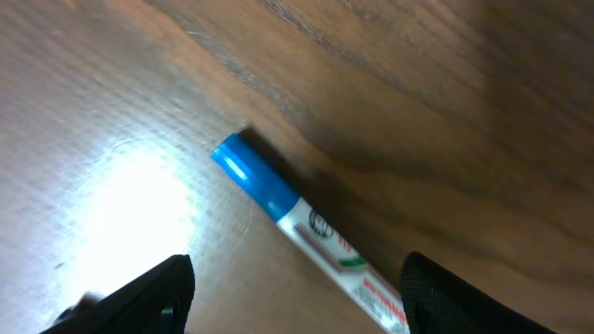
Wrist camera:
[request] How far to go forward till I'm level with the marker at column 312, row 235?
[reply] 2.8cm.
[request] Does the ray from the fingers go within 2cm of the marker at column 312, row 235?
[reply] Yes.
